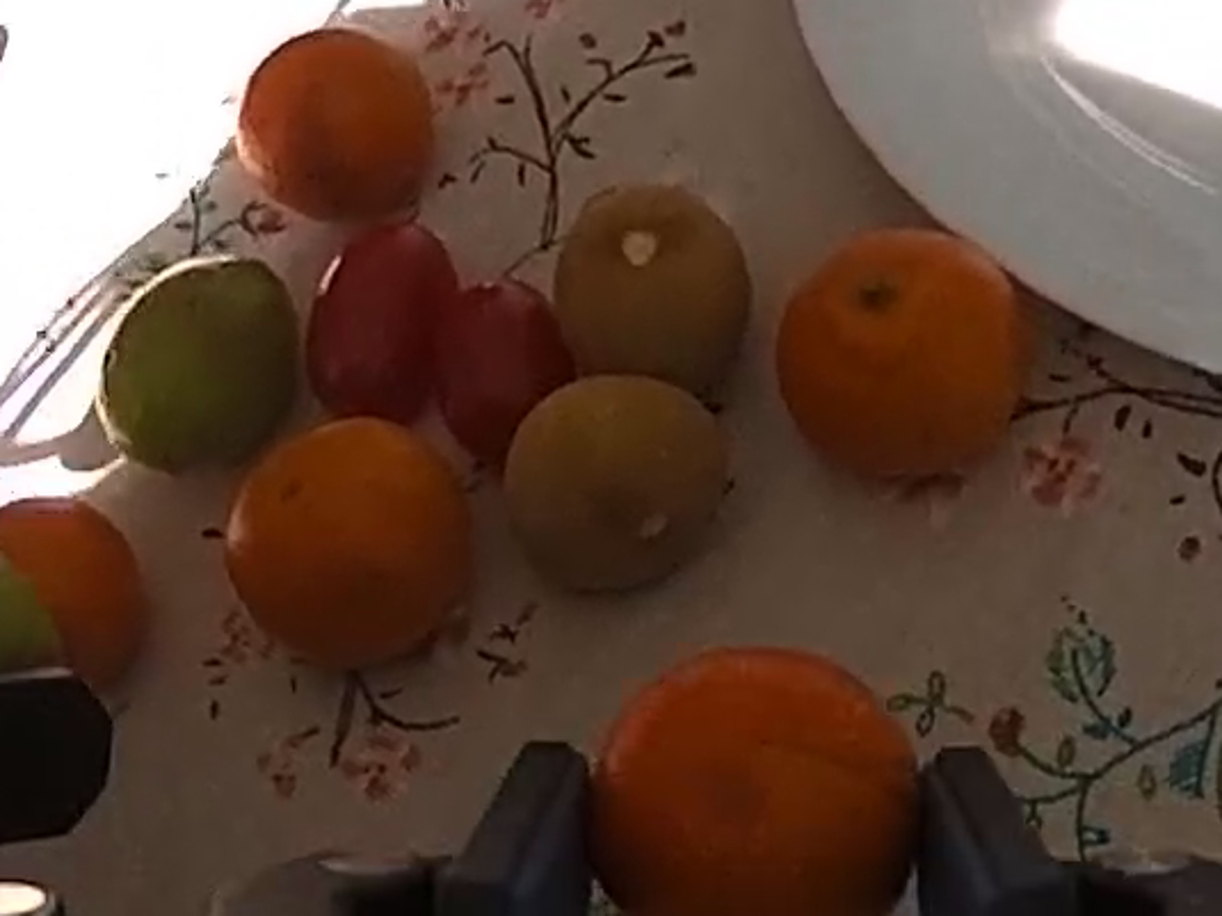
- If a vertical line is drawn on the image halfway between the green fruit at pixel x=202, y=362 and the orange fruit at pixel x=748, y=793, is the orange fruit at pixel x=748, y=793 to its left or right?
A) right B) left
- A)
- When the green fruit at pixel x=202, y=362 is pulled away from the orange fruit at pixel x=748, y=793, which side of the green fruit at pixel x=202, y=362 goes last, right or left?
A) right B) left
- A)
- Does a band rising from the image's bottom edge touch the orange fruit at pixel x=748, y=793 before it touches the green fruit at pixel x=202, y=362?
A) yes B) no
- A)
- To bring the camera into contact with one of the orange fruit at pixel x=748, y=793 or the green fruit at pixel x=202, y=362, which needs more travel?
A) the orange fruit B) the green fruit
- B)
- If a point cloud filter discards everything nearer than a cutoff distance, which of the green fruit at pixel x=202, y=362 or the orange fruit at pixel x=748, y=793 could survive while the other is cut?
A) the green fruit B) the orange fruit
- A)
